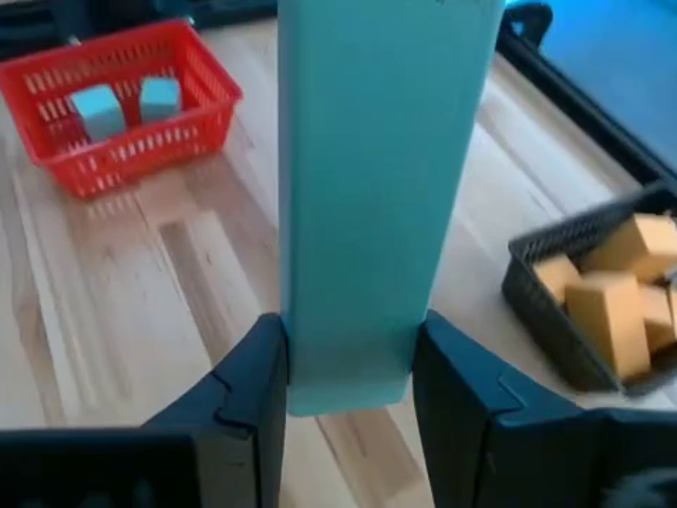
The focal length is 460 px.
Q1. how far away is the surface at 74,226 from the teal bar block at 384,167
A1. Roughly 0.323m in a straight line.

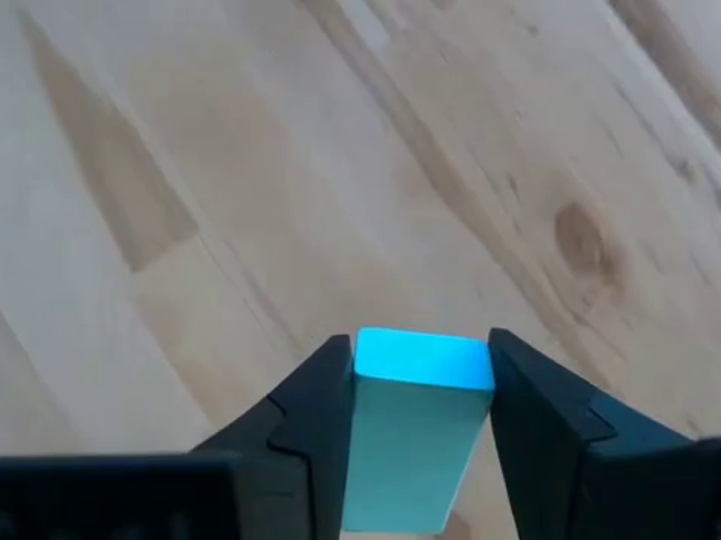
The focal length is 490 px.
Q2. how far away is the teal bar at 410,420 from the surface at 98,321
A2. Roughly 0.144m in a straight line.

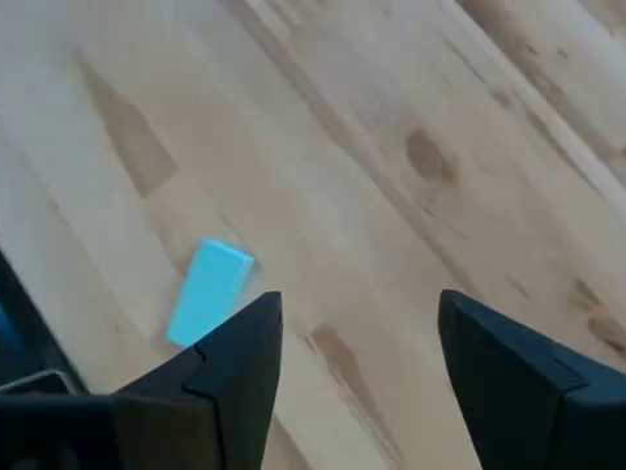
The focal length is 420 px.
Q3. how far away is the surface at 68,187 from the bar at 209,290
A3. Roughly 0.126m in a straight line.

